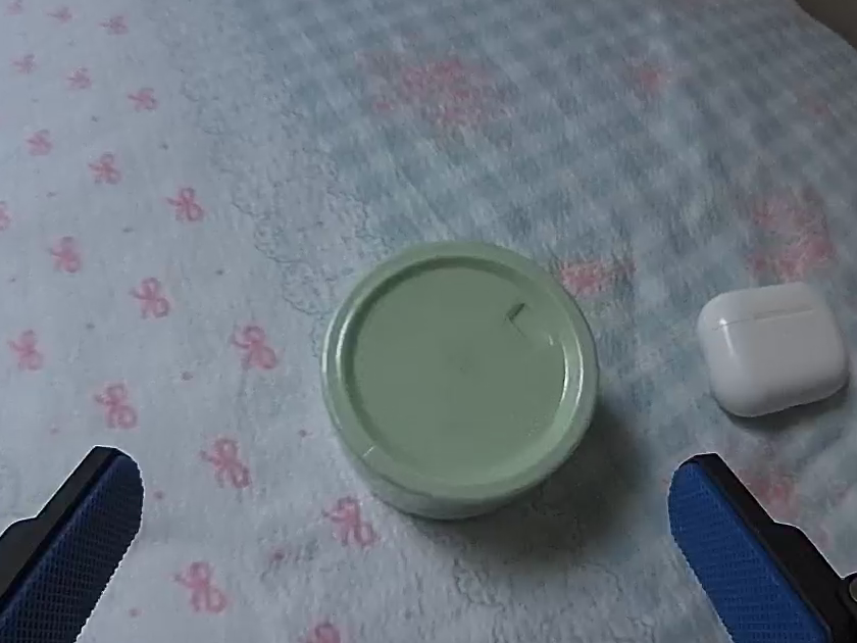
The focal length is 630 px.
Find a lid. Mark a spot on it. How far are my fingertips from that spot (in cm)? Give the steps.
Where the fingertips would meet: at (407, 443), depth ≈ 13.1 cm
Lid: at (459, 367), depth ≈ 15.1 cm
Forward = object depth - fingertip depth = 15.1 - 13.1 = 2.0 cm
Right of the fingertips ≈ 1.3 cm
Down from the fingertips ≈ -1.3 cm
Distance = √(forward² + right² + down²) = √(2.0² + 1.3² + (-1.3)²) = 2.7 cm
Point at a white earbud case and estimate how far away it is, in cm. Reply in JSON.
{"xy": [772, 349], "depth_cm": 17.6}
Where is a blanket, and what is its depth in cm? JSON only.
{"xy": [307, 111], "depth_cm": 23.4}
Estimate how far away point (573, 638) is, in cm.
15.1
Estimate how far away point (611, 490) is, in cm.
17.2
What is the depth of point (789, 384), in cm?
17.2
